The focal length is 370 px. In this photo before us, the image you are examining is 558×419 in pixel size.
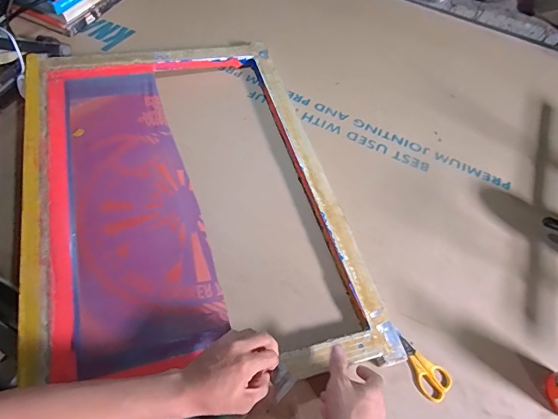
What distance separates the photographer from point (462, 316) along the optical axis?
2.093ft

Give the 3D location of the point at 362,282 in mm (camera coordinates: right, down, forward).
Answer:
(135, 120, 621)

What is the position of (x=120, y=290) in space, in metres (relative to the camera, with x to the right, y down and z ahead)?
(-0.240, 0.122, 0.539)

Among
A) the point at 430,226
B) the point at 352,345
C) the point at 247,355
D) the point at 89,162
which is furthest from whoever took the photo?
the point at 430,226

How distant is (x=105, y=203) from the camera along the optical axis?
2.003ft

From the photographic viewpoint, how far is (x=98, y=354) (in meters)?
0.486

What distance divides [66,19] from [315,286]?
88.7 cm

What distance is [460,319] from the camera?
25.06 inches

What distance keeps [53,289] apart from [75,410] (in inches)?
8.52

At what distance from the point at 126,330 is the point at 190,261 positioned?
13.8 centimetres

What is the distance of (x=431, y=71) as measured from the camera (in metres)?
1.019

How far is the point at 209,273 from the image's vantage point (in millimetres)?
582

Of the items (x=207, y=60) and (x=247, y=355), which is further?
(x=207, y=60)

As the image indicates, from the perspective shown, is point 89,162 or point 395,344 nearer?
point 395,344

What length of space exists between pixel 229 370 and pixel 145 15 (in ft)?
3.364

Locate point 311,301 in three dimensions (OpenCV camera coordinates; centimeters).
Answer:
(5.3, 15.2, 62.1)

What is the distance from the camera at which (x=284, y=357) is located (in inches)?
20.96

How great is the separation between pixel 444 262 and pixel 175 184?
502mm

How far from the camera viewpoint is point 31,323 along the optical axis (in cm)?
48.8

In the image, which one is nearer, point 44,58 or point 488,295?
point 488,295

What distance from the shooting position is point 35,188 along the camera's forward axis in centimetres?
60.2

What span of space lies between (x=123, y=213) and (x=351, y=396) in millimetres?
441

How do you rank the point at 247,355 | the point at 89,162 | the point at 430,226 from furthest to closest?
1. the point at 430,226
2. the point at 89,162
3. the point at 247,355
